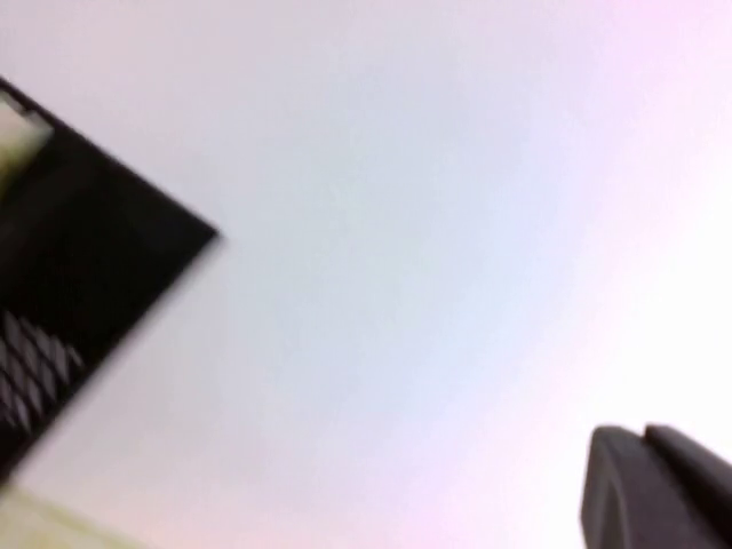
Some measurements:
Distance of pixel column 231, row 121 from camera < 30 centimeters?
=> no
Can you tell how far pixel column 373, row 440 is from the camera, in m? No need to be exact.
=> 0.46 meters
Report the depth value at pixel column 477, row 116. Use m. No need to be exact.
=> 0.35 meters
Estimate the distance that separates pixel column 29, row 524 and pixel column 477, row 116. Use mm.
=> 413 millimeters
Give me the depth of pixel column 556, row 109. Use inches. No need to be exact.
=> 14 inches
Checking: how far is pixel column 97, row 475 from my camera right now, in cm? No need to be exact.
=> 50 centimeters
